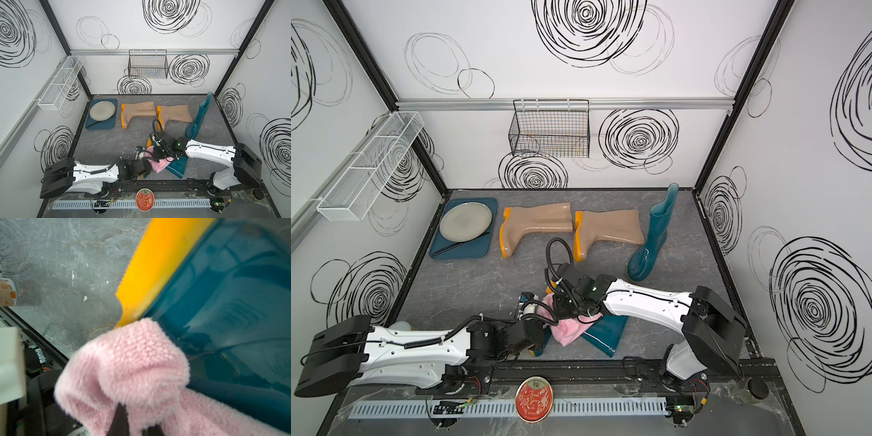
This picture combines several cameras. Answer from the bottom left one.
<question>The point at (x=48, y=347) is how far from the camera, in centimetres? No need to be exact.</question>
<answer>28 centimetres from the camera.</answer>
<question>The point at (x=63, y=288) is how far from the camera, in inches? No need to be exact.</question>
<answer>Approximately 9 inches.</answer>
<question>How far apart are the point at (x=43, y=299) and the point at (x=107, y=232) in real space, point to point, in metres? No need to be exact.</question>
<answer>Approximately 0.21 metres.</answer>
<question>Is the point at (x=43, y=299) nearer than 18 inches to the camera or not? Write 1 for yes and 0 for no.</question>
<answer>1</answer>
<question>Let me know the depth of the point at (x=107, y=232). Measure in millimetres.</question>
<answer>About 169 millimetres from the camera.</answer>
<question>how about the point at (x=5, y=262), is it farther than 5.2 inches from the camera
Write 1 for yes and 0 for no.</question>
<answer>1</answer>
